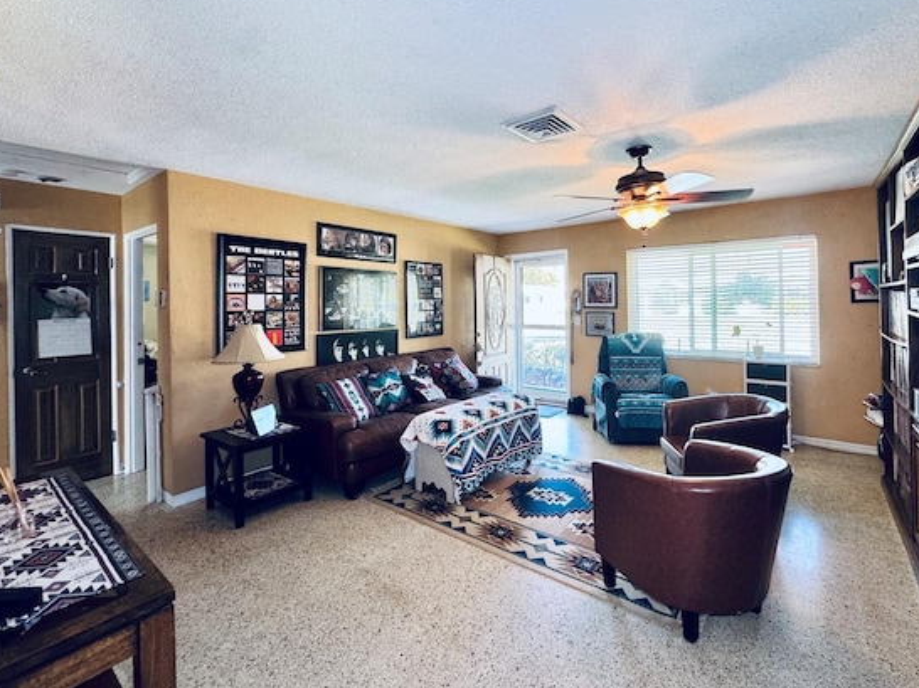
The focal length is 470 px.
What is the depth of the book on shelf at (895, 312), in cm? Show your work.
Opposite edges: (895, 289), (897, 340)
True size ~ 37.2 cm
Apparent size = sqrt((897 - 895)**2 + (340 - 289)**2) = 51 px
Distance = focal length * true size / apparent size = 470 * 37.2 / 51 = 342.8 cm
